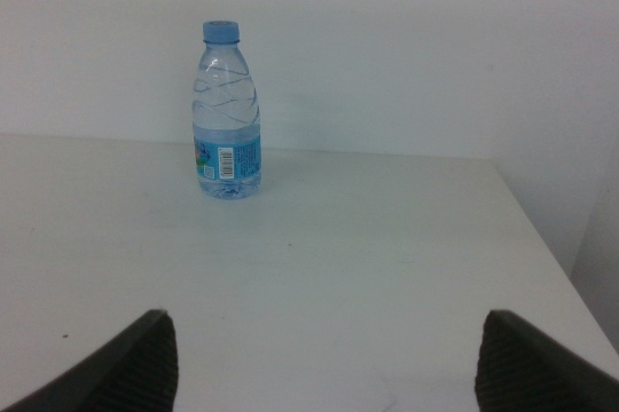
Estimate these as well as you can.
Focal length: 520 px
> Are the gripper and the bottle aligned to within 1.8 in? Yes or no?
no
> Estimate the distance from the camera to the bottle. Measure in inches. Number only.
19.0
